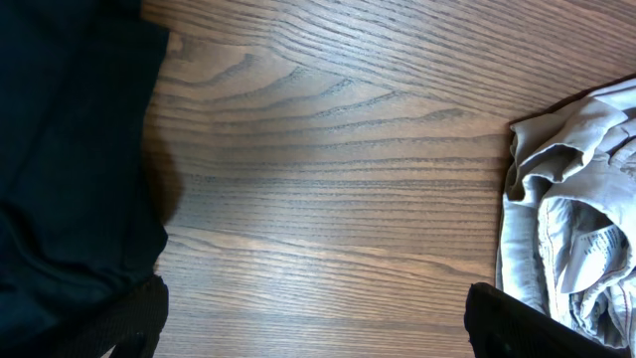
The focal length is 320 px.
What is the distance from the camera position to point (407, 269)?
0.890 feet

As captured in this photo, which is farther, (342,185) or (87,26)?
(342,185)

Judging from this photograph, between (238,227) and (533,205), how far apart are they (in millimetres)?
225

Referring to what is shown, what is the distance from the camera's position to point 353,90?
20.7cm

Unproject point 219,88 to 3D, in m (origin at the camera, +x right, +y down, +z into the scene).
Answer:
(-0.060, -0.055, 0.193)

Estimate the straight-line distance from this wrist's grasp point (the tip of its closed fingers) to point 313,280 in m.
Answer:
0.171

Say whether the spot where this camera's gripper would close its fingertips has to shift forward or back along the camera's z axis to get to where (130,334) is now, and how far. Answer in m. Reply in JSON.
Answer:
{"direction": "back", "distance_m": 0.017}

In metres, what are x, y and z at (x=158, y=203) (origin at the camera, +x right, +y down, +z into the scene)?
(-0.107, 0.015, 0.214)

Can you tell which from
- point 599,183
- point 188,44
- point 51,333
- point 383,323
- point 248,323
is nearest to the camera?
point 51,333

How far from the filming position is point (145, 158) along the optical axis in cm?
20.2

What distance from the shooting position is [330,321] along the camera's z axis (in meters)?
0.279

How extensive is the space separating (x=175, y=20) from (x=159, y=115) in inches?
2.16

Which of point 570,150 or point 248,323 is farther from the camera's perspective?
point 248,323

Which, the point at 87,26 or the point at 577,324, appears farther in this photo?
the point at 577,324

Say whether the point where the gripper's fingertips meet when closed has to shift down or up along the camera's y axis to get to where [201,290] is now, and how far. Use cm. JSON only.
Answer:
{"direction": "down", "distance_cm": 5.1}

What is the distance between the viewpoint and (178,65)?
0.185 metres

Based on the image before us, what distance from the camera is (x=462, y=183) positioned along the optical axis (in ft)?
0.812

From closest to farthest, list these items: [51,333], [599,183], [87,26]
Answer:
1. [51,333]
2. [87,26]
3. [599,183]

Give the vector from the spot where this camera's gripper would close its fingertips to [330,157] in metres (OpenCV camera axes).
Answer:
(0.009, -0.049, 0.127)

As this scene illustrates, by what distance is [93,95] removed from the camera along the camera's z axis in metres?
0.165

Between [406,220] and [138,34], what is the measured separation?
212 millimetres

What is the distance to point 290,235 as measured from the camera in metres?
0.240

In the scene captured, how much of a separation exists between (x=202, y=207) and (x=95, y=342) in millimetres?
158

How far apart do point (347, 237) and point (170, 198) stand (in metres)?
0.129

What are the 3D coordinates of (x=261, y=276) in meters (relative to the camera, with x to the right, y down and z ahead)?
(-0.044, 0.075, 0.250)

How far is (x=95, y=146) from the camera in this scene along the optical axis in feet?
0.563

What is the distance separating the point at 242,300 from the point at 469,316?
20.0 cm
